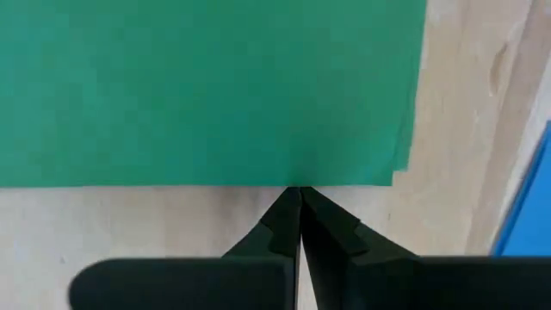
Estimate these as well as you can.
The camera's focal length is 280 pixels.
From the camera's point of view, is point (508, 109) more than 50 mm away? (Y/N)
Y.
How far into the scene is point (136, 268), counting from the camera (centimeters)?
Around 3.3 cm.
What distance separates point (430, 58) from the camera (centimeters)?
It's 10.6 cm away.
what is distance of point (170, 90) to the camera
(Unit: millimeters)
Looks like 99 mm.
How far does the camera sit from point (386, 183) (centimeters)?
11.6 cm.
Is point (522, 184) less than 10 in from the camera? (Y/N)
Y.
